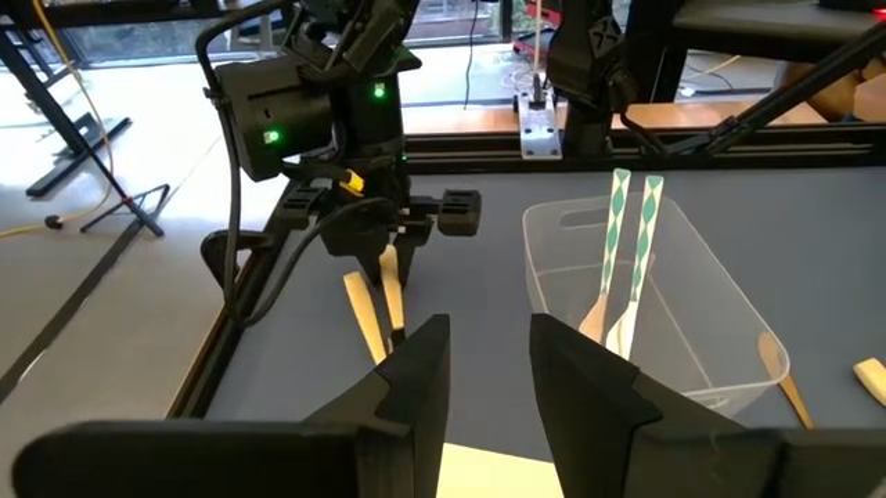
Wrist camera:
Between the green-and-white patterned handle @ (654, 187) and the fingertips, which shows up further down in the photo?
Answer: The fingertips
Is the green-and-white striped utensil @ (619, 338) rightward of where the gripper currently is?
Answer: Yes
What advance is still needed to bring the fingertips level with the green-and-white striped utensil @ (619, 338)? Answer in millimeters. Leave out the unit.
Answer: 214
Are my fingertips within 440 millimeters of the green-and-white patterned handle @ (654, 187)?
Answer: Yes
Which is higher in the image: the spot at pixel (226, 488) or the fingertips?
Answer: The fingertips
